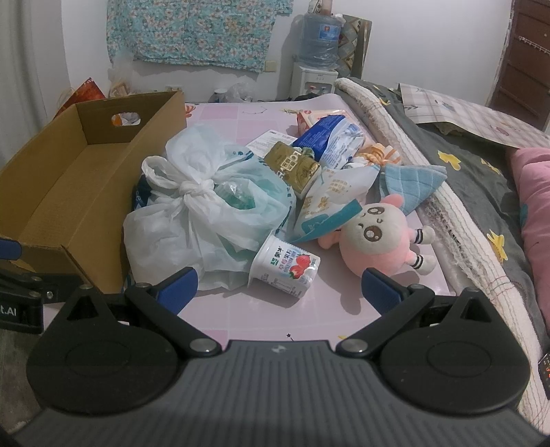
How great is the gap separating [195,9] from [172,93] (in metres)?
1.518

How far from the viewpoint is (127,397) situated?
0.034 m

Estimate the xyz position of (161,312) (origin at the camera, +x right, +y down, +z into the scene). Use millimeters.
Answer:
(-37, 31, 71)

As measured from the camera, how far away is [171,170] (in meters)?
0.263

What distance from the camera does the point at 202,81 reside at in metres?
1.700

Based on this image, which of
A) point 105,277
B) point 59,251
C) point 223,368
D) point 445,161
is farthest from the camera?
point 445,161

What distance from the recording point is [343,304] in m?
0.279

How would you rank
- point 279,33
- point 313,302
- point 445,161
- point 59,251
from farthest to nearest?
point 279,33
point 445,161
point 313,302
point 59,251

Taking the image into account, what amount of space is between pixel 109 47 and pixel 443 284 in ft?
7.426

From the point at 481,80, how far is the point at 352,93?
91.87 inches

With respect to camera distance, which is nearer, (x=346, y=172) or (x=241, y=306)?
(x=241, y=306)

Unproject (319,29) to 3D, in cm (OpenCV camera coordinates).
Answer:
(25.8, -119.1, 134.3)

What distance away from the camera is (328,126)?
410 mm

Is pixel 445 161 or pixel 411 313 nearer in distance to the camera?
pixel 411 313

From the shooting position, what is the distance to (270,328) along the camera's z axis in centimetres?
25.3

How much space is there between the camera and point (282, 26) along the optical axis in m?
1.483

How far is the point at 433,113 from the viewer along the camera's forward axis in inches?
22.95

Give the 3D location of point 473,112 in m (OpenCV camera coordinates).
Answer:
(0.650, -0.340, 0.633)

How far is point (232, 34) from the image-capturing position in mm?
1475

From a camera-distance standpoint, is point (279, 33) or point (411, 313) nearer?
point (411, 313)

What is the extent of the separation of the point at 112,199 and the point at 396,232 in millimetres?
316

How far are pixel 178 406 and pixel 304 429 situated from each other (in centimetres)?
2.4

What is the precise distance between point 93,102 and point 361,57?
1.757m
